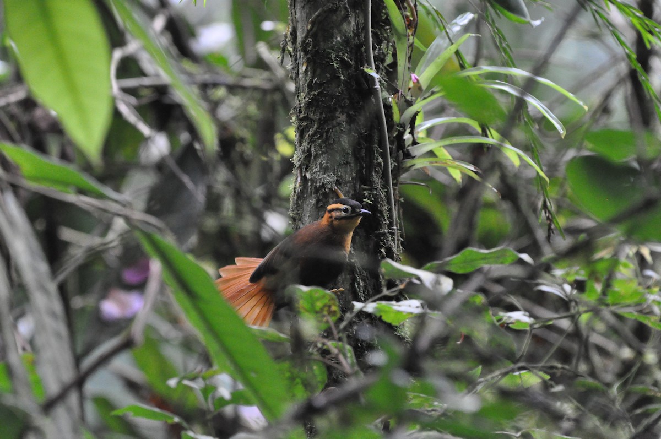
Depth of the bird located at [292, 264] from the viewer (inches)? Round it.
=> It's roughly 36 in from the lens.
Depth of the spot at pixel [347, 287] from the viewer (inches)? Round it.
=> It's roughly 32 in from the lens.
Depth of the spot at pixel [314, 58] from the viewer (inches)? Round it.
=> It's roughly 33 in from the lens.
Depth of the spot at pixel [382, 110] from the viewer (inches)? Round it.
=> It's roughly 32 in from the lens.
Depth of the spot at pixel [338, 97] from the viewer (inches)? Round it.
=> It's roughly 33 in from the lens.
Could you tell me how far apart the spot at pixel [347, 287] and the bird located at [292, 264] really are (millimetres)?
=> approx 98 mm
